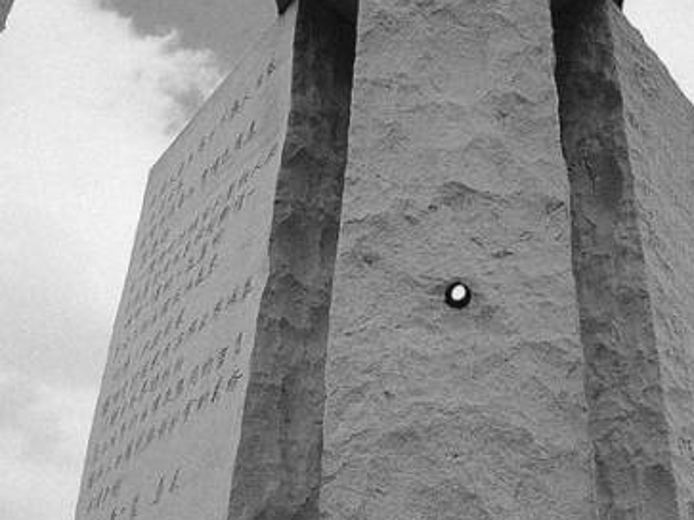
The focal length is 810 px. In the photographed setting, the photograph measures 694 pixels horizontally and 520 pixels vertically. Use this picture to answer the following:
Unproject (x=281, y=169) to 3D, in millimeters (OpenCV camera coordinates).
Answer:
(-279, -419, 3905)

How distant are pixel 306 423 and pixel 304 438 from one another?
0.07 m

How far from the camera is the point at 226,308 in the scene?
3914 millimetres

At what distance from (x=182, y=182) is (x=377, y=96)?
2.71 metres

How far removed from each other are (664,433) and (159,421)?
244 centimetres

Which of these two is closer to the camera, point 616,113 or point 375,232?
point 375,232

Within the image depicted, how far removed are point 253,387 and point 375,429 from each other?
1204 mm

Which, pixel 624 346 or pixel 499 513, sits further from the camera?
pixel 624 346

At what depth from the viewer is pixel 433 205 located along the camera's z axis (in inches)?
101

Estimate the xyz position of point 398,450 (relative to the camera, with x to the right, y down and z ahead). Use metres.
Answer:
(0.15, 0.52, 2.19)

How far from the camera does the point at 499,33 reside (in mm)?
2867

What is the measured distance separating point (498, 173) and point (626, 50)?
2140 mm

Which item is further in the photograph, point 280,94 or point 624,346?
point 280,94

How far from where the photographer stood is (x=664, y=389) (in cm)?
315

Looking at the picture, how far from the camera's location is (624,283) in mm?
3434

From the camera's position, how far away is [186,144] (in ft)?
17.9

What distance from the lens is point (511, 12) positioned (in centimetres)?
290

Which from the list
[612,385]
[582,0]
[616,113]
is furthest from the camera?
[582,0]

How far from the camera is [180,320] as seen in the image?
14.6 feet

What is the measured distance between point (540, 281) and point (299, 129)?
2.00m

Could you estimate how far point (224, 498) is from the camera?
3.16 m

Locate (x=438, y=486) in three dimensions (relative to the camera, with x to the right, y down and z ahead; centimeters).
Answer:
(25, 61, 213)

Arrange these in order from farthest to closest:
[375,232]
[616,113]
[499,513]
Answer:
[616,113] > [375,232] > [499,513]
